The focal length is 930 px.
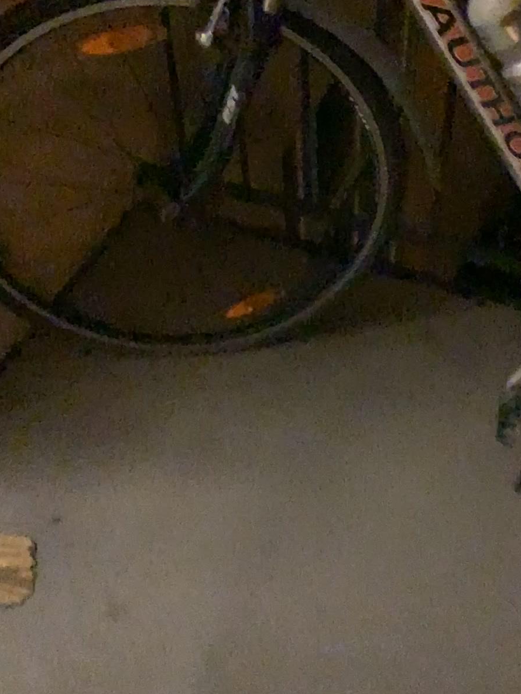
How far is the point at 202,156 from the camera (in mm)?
1333

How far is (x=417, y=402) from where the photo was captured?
1523 millimetres

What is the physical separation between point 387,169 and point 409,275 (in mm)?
394

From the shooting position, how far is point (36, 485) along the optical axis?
146 centimetres

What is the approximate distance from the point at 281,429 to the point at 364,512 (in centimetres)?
20

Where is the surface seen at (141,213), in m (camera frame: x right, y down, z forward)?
(-0.24, -0.26, 1.88)

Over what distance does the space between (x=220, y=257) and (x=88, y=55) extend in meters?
0.43

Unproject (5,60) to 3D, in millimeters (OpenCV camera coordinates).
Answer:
(-339, -381, 1269)

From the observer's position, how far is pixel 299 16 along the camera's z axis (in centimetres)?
116

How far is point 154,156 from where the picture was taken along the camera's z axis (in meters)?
1.89

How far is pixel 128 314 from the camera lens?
1.68m

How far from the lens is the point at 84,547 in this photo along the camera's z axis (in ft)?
4.55

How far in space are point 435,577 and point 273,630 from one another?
0.79 ft

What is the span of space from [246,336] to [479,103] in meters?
0.61

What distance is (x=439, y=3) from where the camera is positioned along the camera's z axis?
1.15m

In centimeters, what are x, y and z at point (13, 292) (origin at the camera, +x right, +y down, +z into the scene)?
(-39, -9, 151)

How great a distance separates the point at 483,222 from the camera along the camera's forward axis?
171cm
